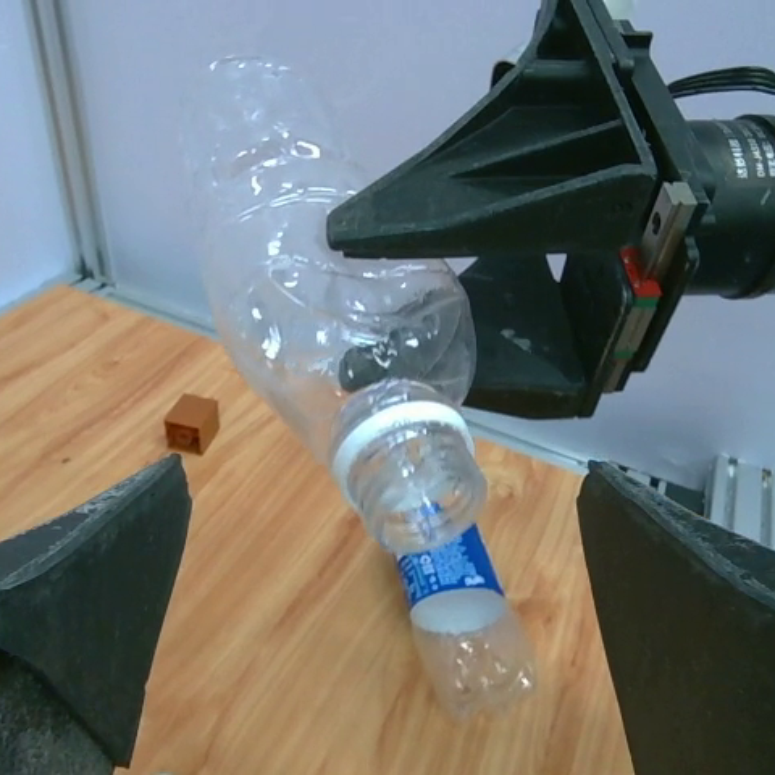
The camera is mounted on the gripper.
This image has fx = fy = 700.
**Looking at this image, is the small brown cube @ <191, 420> narrow enough for a gripper whose fingers open to 100 mm? Reply YES or NO.**
YES

**What depth direction, closer to the camera or farther from it, takes the bottle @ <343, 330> to the small brown cube @ <191, 420>?**
farther

**is the bottle left or right of the small brown cube @ <191, 420> in this picture?**
right

